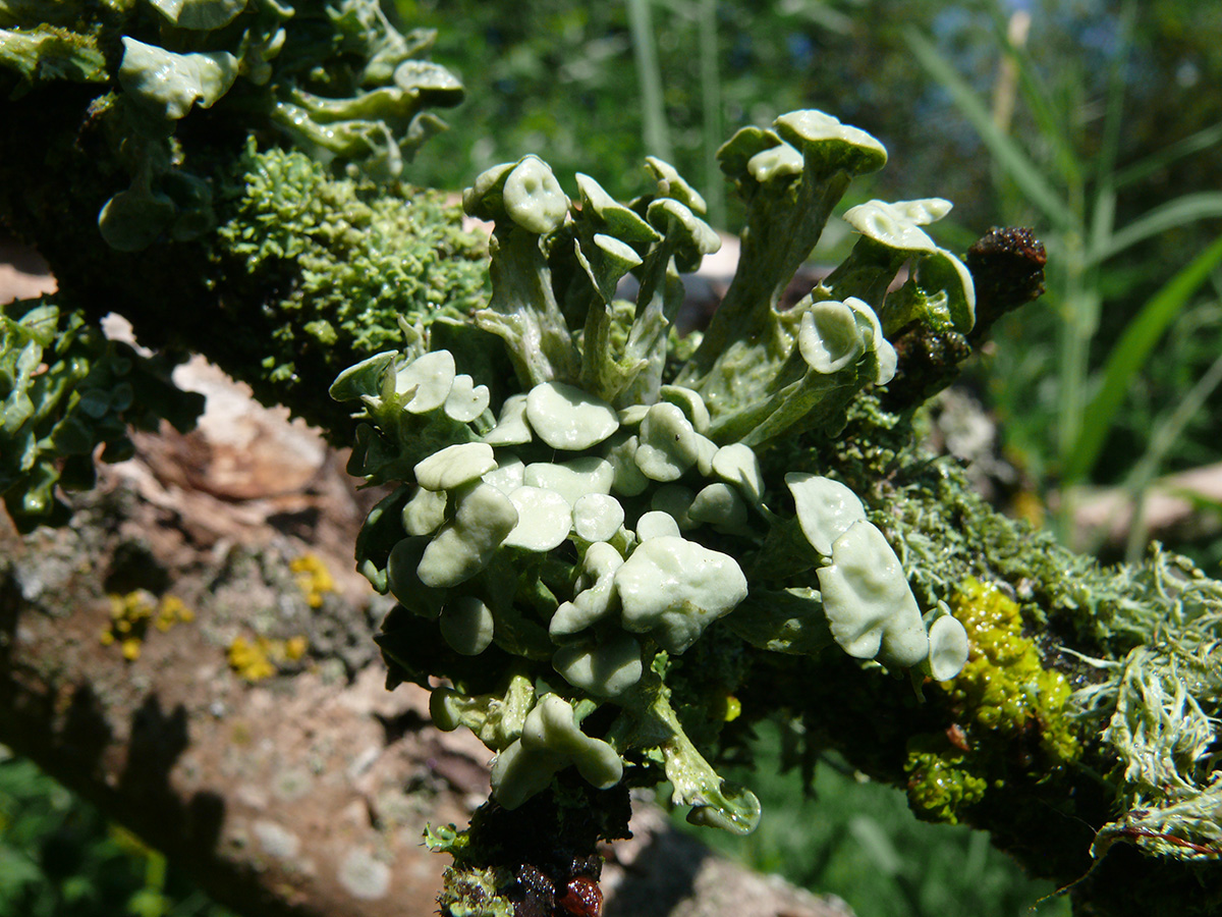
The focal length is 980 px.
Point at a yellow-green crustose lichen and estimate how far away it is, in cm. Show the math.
Pixel: (1008, 672)
Edge pixels: (961, 587), (1057, 760)
Span in the image = sqrt((1057 - 961)**2 + (760 - 587)**2) = 198 px
True span ~ 1.4 cm
Depth = focal length * true span / span in the image = 980 * 1.4 / 198 = 6.9 cm
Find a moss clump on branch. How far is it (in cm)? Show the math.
Pixel: (337, 265)
Edge pixels: (215, 258), (487, 273)
Span in the image = sqrt((487 - 215)**2 + (273 - 258)**2) = 272 px
True span ~ 2.1 cm
Depth = focal length * true span / span in the image = 980 * 2.1 / 272 = 7.6 cm
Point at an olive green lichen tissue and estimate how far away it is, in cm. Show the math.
Pixel: (630, 475)
Edge pixels: (523, 802), (733, 142)
Span in the image = sqrt((733 - 523)**2 + (802 - 142)**2) = 693 px
True span ~ 4.4 cm
Depth = focal length * true span / span in the image = 980 * 4.4 / 693 = 6.2 cm
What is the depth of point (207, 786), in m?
0.098
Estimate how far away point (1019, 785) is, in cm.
7.1
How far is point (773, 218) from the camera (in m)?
0.069
